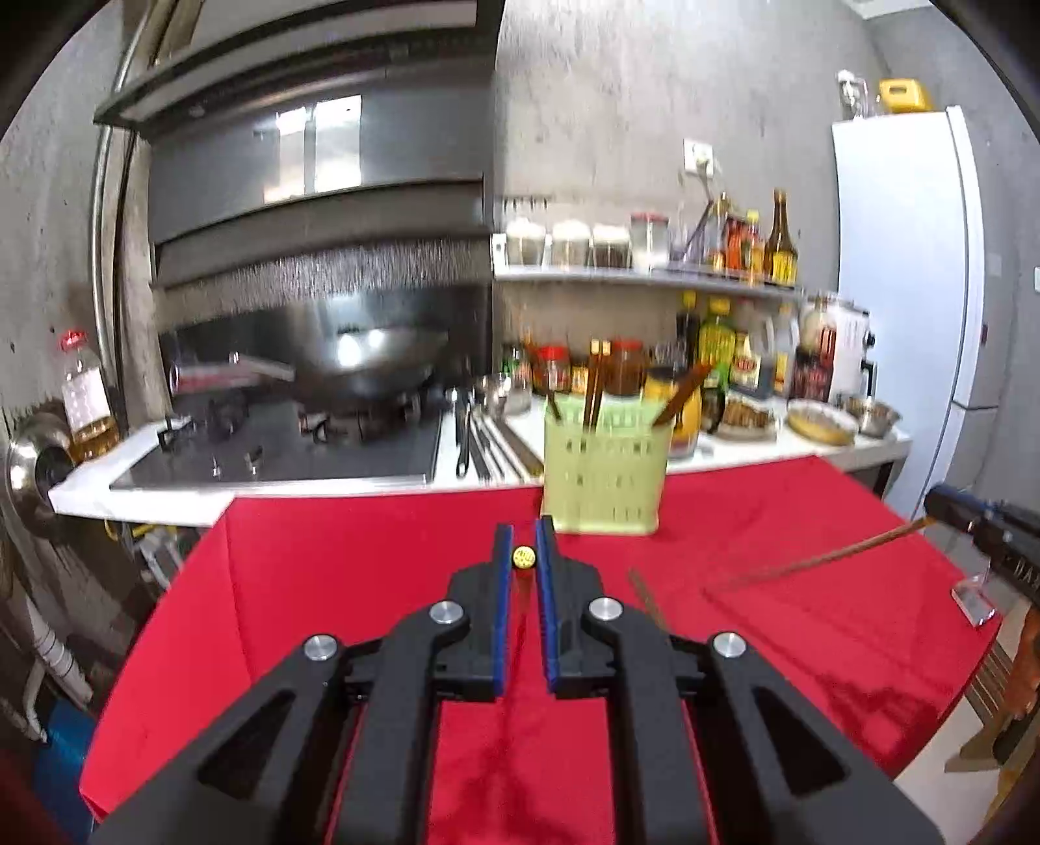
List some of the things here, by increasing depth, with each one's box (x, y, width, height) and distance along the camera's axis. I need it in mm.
light green plastic basket: [541, 396, 130, 139]; 425 mm
black wok: [169, 328, 279, 84]; 546 mm
black gas stove: [111, 389, 332, 100]; 670 mm
glass jar: [630, 213, 40, 59]; 754 mm
brown glass bottle: [764, 189, 34, 98]; 760 mm
stainless steel bowl: [477, 374, 55, 43]; 796 mm
glass jar: [534, 345, 37, 50]; 869 mm
glass jar: [604, 339, 43, 58]; 872 mm

